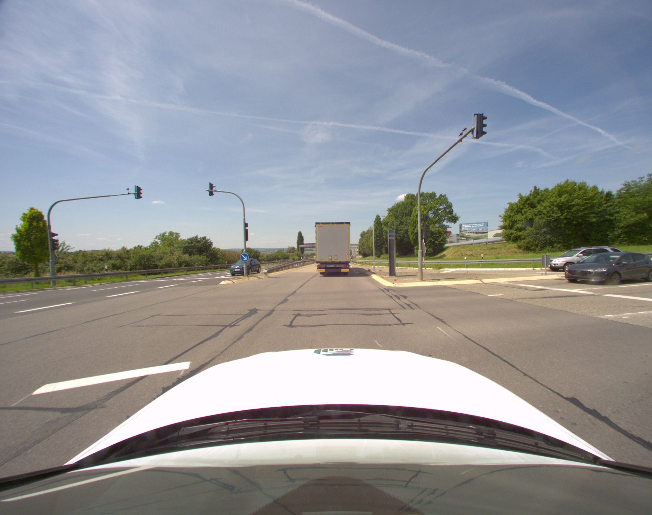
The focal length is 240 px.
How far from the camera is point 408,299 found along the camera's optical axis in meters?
8.36

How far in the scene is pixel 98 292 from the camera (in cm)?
1320

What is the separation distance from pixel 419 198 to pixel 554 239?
1175 inches

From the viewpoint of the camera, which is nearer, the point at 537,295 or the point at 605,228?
the point at 537,295

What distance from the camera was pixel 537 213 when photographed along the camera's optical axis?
34064mm

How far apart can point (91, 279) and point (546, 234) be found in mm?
50048

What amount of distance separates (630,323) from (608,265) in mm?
8703

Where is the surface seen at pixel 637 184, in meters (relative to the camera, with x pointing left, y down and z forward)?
(-38.52, -8.86, 30.65)

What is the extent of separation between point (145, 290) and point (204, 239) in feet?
94.4

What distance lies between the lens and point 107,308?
792cm

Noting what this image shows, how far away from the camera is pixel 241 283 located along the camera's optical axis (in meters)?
14.3

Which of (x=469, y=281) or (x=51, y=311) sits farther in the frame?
(x=469, y=281)

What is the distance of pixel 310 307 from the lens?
7338 millimetres

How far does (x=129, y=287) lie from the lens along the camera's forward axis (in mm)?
15599

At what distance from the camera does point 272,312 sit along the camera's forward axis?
264 inches

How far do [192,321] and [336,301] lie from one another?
4.17m

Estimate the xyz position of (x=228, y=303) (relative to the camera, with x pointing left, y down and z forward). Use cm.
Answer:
(338, 156, 807)

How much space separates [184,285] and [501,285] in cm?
1771

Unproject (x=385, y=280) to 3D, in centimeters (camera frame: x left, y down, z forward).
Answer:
(-301, 133, 1330)

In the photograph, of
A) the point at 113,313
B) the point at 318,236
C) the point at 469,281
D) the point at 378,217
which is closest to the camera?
the point at 113,313

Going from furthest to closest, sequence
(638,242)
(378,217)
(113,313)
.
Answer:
1. (378,217)
2. (638,242)
3. (113,313)

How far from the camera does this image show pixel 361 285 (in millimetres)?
12645

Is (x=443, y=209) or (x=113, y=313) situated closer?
(x=113, y=313)
